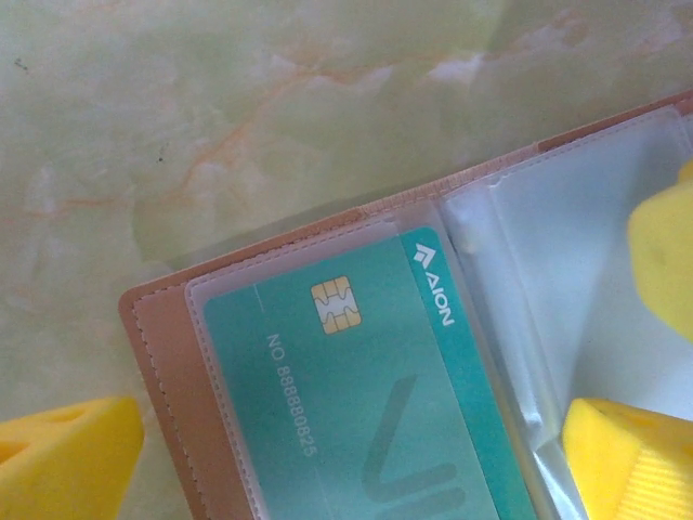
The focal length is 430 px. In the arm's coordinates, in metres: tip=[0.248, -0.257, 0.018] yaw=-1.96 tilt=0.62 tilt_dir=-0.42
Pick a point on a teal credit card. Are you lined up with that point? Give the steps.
Teal credit card: pixel (352, 368)
Where the gripper would land if lowered straight down: (351, 392)
Offset right in the picture ≈ 0.000 m
Offset up in the picture ≈ 0.005 m
Picture right, in the arm's axes = (cos(yaw), sin(yaw)) = (cos(-1.96), sin(-1.96)) = (-0.379, -0.925)
Picture up, in the arm's axes = (-sin(yaw), cos(yaw)) = (0.925, -0.379)
Move = offset right * picture right + offset up * picture up = 0.000 * (-0.379, -0.925) + 0.005 * (0.925, -0.379) = (0.005, -0.002) m
Target = tip + move = (0.248, -0.257) + (0.005, -0.002) = (0.253, -0.259) m
Length of the move = sqrt(0.005^2 + (-0.002)^2) = 0.005 m
Lined up (within 0.02 m)? 0.005 < 0.02, so yes
